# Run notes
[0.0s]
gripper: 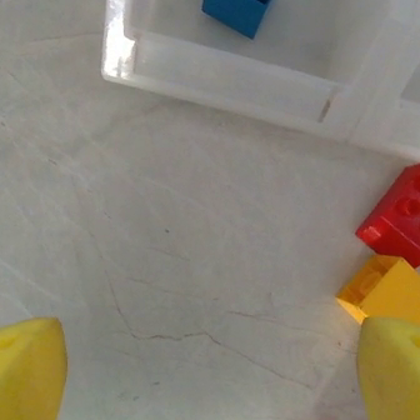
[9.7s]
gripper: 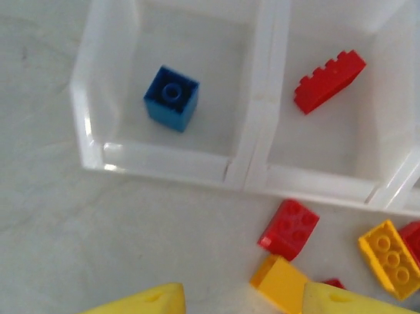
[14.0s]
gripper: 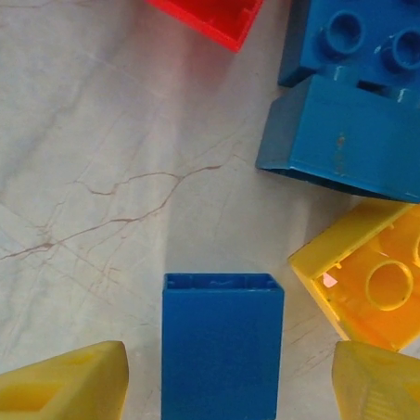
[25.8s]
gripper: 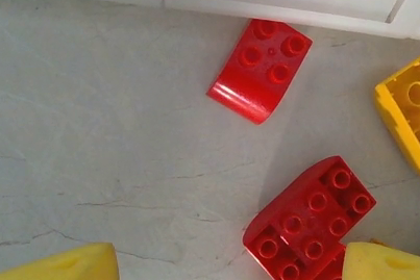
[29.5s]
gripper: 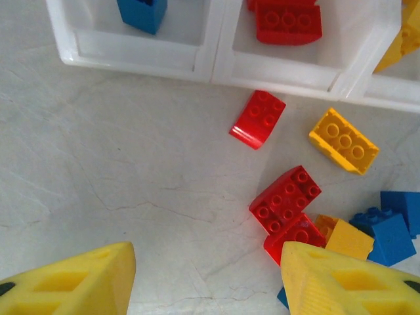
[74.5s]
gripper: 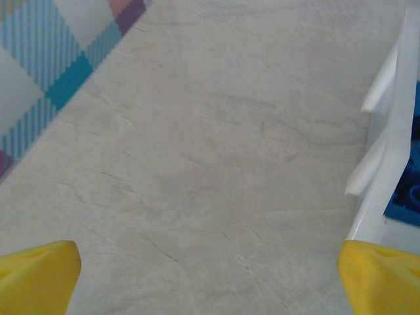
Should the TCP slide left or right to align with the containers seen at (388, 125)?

right

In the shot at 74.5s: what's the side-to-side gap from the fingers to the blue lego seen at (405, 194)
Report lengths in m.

right 0.121 m

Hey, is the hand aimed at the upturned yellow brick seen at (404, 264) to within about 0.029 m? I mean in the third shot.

no

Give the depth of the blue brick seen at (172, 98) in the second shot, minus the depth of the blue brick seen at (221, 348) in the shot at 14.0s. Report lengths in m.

0.142 m

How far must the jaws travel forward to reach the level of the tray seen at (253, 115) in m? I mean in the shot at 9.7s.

approx. 0.132 m

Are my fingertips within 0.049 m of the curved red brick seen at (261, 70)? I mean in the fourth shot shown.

no

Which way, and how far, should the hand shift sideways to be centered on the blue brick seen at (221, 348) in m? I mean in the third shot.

left 0.002 m

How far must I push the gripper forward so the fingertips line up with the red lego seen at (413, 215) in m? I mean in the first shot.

approx. 0.134 m

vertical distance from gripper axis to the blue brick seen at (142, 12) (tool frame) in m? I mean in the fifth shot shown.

up 0.088 m

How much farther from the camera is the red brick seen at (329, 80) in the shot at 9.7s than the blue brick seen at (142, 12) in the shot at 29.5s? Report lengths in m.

0.055 m

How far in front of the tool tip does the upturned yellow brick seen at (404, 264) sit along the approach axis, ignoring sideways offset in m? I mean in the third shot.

approx. 0.013 m

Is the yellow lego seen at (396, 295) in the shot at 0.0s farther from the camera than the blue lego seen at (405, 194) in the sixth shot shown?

yes

